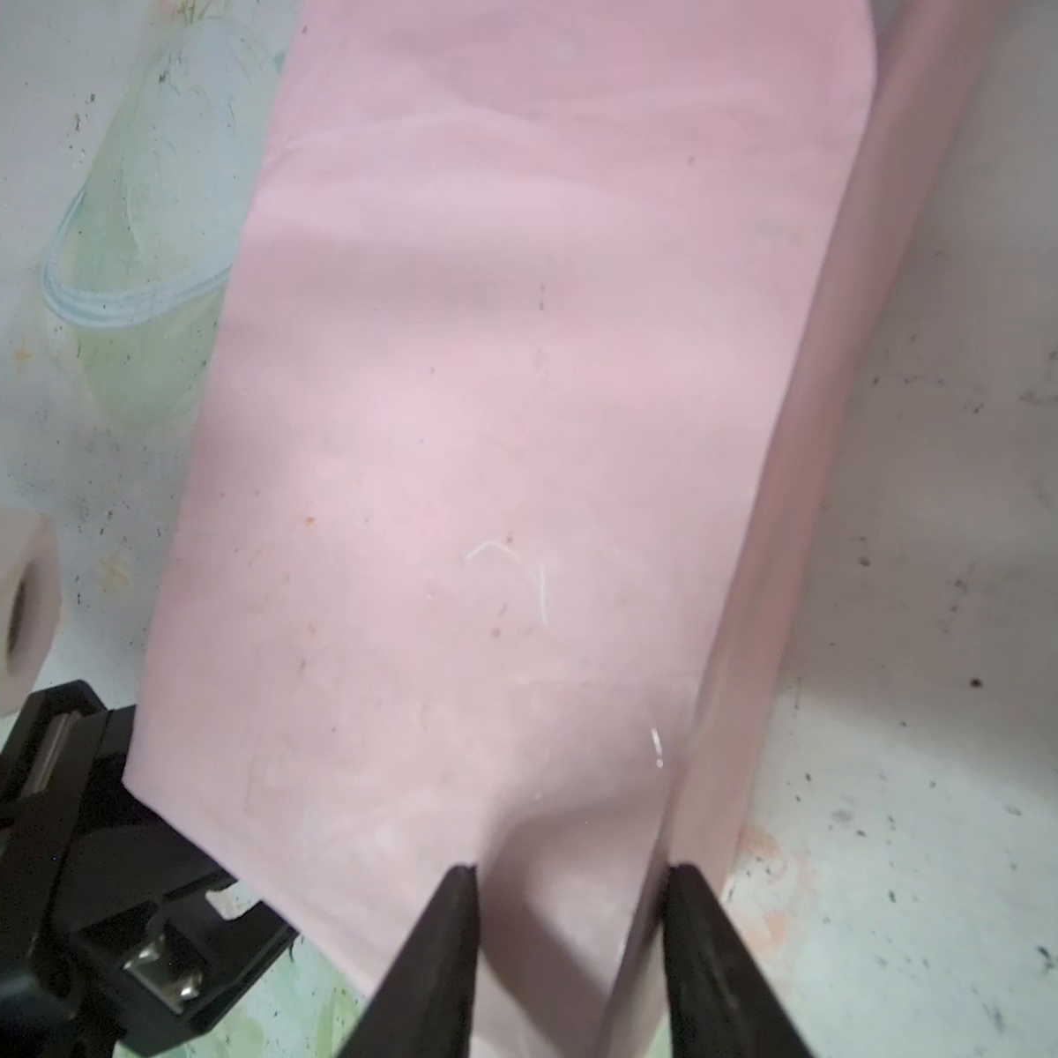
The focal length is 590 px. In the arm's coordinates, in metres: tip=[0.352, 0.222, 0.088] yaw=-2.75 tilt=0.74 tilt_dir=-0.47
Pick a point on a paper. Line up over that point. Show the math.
Paper: at (553, 185)
Spot straight below the gripper: (563, 899)
Offset right in the picture: about 0.000 m
Offset up in the picture: about 0.108 m
Picture right, in the arm's axes = (cos(yaw), sin(yaw)) = (cos(-2.75), sin(-2.75)) = (-0.924, -0.382)
Picture up, in the arm's axes = (-sin(yaw), cos(yaw)) = (0.382, -0.924)
Move = offset right * picture right + offset up * picture up = 0.000 * (-0.924, -0.382) + 0.108 * (0.382, -0.924) = (0.041, -0.100) m
Target = tip + move = (0.352, 0.222) + (0.041, -0.100) = (0.393, 0.122) m
Distance to move = sqrt(0.041^2 + (-0.100)^2) = 0.108 m
Lined up to begin with (within 0.02 m)? 0.108 >= 0.02, so no
